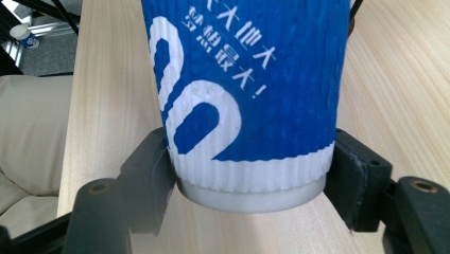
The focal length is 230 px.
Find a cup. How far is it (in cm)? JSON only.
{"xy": [249, 95], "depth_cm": 5.8}
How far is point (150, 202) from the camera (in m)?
0.070
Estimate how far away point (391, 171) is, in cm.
6.8
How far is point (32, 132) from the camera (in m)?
0.306
